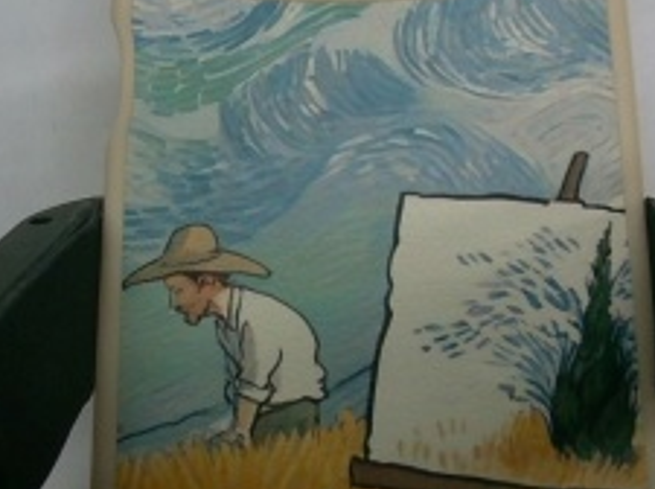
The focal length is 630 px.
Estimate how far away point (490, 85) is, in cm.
8.3
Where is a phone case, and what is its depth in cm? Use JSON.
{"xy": [374, 327], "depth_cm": 7.8}
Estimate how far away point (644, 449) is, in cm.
7.7
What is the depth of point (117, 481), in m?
0.075
